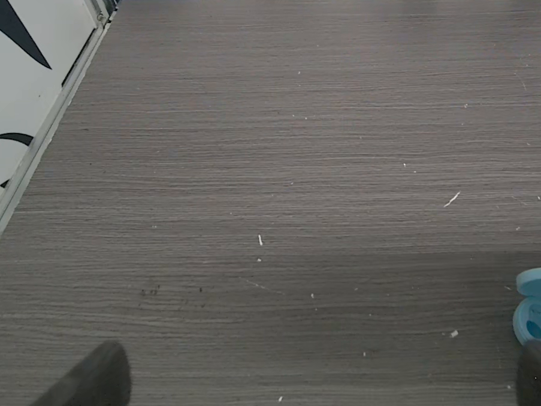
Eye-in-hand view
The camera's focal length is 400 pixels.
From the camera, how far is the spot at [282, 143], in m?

0.433 m

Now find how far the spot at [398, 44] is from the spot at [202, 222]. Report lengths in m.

0.337 m

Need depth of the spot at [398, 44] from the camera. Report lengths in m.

0.504 m

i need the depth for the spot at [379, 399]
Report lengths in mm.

304 mm

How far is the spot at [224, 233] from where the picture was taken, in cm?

38.6 cm

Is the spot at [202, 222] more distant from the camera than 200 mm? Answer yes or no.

yes

